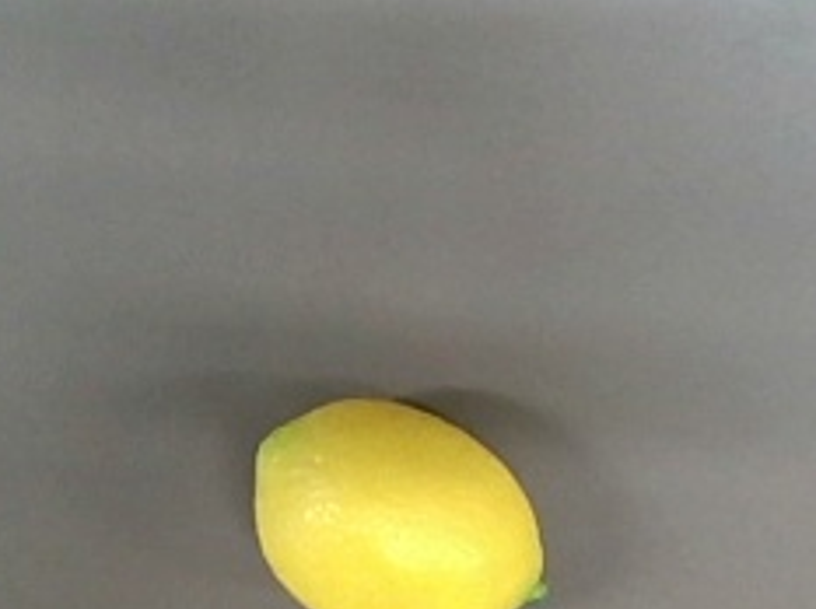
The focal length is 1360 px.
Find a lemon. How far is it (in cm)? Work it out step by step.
Position in the image: (393, 516)
Endpoints: (257, 523), (534, 523)
Apparent size = 534 − 257 = 277 px
Real size ≈ 7.3 cm
Depth = focal length × real size ÷ apparent size = 1360 × 7.3 ÷ 277 = 35.8 cm
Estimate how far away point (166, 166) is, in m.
0.371
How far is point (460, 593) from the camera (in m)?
0.354
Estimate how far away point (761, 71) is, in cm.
35.6
